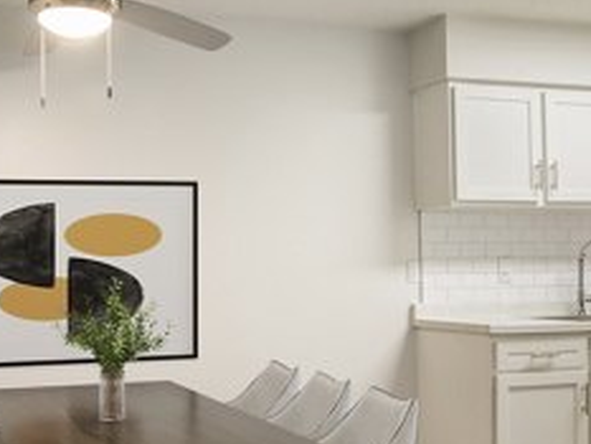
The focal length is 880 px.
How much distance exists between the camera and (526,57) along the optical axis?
509 cm

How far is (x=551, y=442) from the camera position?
4.65 metres

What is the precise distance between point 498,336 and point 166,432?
2289mm

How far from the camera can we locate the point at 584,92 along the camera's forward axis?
17.2ft

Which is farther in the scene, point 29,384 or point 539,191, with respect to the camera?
point 539,191

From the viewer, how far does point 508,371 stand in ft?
15.0

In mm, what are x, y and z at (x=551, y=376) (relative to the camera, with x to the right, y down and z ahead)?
(1264, 787, 4663)

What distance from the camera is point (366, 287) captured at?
501 centimetres

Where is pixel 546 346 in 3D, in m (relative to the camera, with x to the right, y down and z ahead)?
(1.24, 0.63, 4.66)

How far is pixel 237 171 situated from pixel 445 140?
1.11m

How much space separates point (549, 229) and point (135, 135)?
256 centimetres

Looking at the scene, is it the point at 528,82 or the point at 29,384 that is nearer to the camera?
the point at 29,384

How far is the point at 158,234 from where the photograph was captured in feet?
14.7

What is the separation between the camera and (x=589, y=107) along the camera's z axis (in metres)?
5.24

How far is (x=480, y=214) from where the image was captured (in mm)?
5325

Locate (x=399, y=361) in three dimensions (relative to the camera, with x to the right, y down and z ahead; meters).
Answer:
(0.57, 0.79, 5.09)

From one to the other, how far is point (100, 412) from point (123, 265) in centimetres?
145

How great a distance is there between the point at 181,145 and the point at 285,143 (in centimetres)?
59

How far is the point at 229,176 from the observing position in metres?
4.69

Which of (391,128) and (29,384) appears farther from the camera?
(391,128)

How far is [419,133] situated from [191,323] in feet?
5.53
